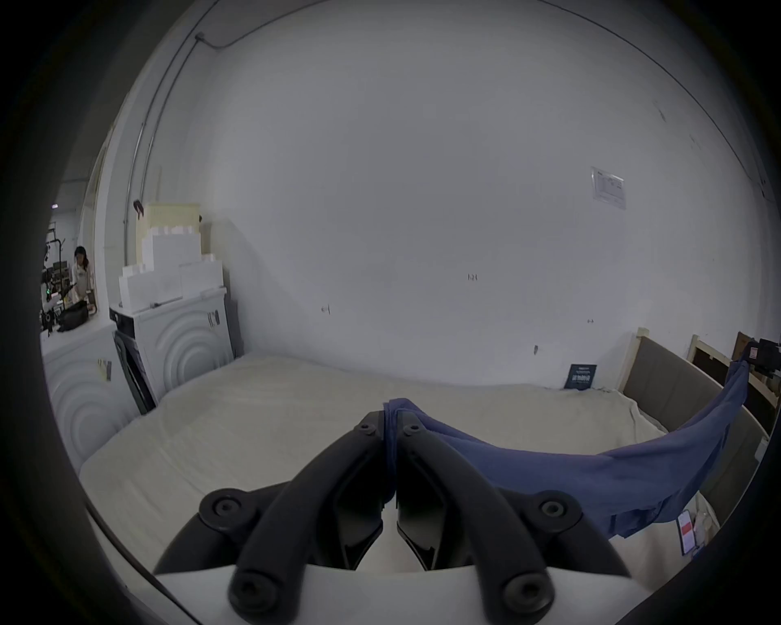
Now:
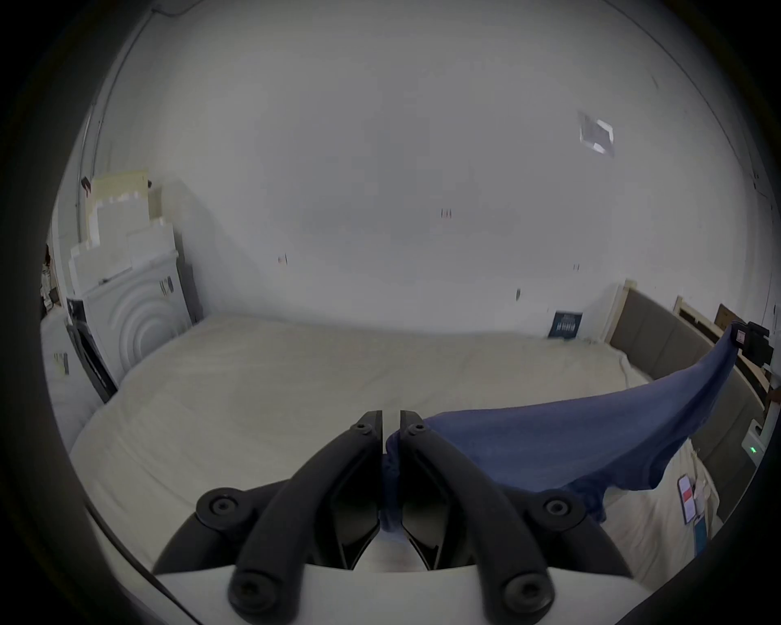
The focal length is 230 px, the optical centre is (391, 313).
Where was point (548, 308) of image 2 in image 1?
[563, 360]
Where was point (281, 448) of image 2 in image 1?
hidden
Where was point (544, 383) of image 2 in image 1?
[553, 430]
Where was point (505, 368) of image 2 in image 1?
[519, 417]
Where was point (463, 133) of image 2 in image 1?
[489, 204]
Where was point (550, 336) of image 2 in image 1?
[566, 387]
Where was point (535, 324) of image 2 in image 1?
[551, 376]
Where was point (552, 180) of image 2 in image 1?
[567, 243]
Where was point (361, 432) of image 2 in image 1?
on the gripper
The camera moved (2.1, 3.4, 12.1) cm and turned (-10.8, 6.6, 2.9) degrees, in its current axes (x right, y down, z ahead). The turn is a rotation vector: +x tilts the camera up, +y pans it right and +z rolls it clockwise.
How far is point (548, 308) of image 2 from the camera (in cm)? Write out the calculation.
Match in image 1: (563, 360)
Lens distortion: too large to triangulate
Depth by eye ≈ 86.6 cm
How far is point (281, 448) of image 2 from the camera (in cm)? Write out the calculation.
Match in image 1: hidden, so can't triangulate
Depth by eye ≈ 40.2 cm
